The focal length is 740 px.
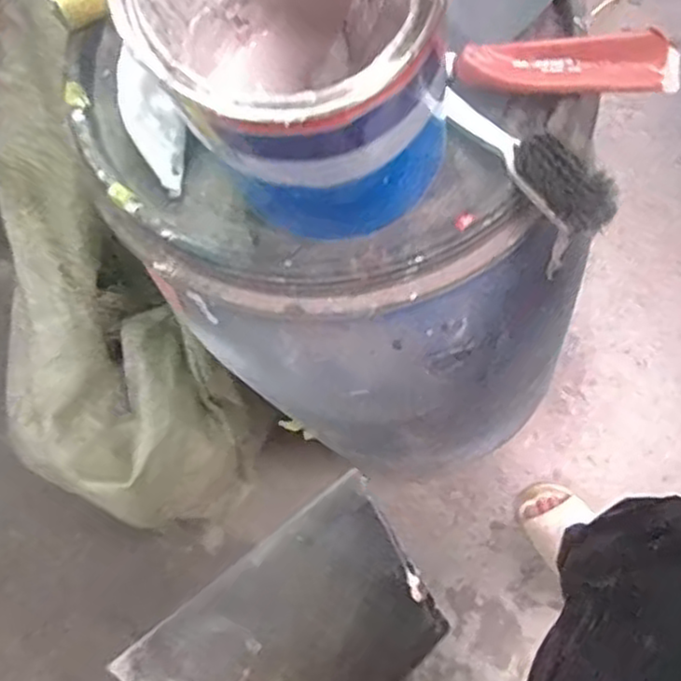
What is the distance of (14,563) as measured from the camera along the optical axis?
1491 mm

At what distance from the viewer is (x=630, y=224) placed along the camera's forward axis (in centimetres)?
144.8

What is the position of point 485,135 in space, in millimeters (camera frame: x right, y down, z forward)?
(107, -149, 521)

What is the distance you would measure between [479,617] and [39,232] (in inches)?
37.49

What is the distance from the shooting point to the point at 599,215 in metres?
0.462

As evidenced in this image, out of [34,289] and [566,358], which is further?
[566,358]

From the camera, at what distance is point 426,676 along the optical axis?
4.305ft

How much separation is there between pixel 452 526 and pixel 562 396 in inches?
13.03

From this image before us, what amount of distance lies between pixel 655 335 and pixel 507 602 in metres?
0.591

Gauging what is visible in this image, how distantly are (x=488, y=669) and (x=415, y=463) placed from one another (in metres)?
0.482

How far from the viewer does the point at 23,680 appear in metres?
1.457

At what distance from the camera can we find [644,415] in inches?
54.09

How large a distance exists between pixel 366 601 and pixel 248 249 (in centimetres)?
28.1

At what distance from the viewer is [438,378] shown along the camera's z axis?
67.9 centimetres

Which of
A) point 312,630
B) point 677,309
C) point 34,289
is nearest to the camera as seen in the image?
point 312,630

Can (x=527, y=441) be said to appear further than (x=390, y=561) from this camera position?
Yes

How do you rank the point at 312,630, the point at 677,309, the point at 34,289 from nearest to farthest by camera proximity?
the point at 312,630 → the point at 34,289 → the point at 677,309

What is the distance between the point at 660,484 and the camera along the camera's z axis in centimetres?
134.4

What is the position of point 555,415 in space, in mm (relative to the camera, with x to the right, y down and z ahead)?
(430, 149, 1407)

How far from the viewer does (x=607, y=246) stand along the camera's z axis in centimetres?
144.0

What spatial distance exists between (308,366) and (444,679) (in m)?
0.898

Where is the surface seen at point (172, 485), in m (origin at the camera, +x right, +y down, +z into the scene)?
(-0.211, 0.191, 1.034)

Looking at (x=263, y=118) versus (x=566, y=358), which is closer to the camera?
(x=263, y=118)
